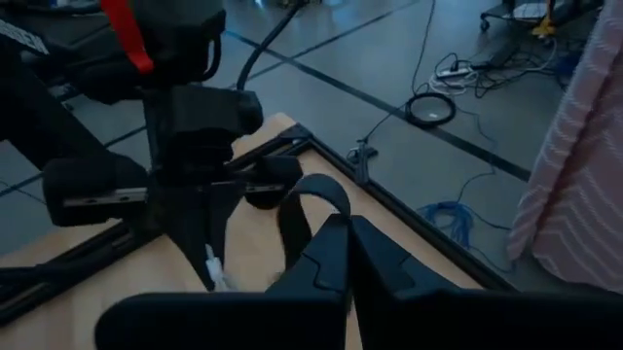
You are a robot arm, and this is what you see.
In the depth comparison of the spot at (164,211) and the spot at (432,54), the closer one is the spot at (164,211).
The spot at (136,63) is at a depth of 0.245 metres.
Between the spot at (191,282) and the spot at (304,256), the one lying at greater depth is the spot at (191,282).
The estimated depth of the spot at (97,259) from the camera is 0.561 metres.
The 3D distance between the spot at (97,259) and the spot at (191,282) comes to 0.195 metres.
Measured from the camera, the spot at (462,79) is 2.130 metres away.
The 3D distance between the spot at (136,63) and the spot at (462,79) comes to 2.277 metres.
